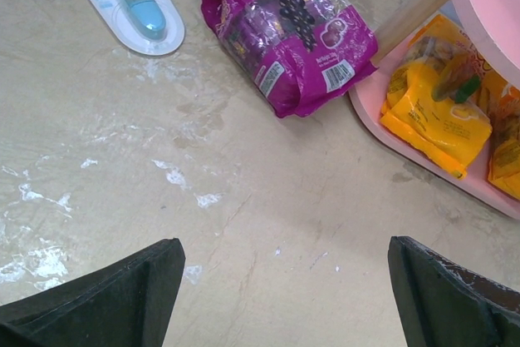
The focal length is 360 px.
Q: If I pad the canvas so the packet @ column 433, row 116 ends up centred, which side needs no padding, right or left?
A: left
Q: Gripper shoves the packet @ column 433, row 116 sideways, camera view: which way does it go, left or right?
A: right
